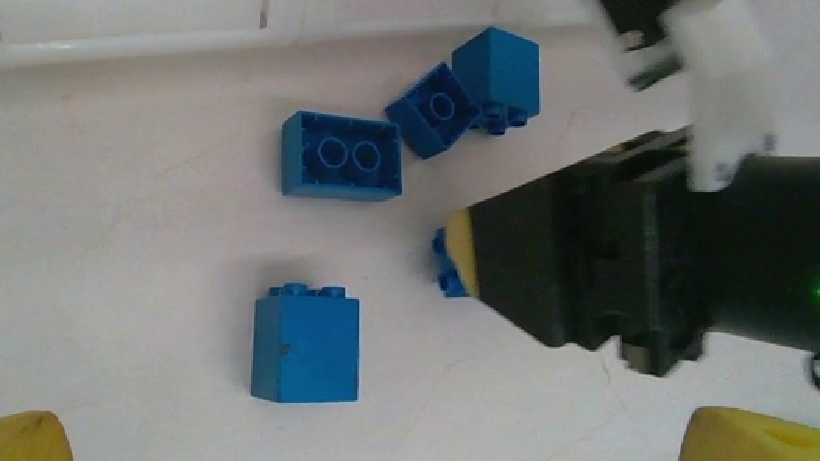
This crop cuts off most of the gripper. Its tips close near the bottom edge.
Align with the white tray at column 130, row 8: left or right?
Left.
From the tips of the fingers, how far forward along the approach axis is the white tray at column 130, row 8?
14.5 centimetres.
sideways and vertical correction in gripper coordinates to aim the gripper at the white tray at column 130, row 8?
Left 8.1 centimetres / up 4.5 centimetres.
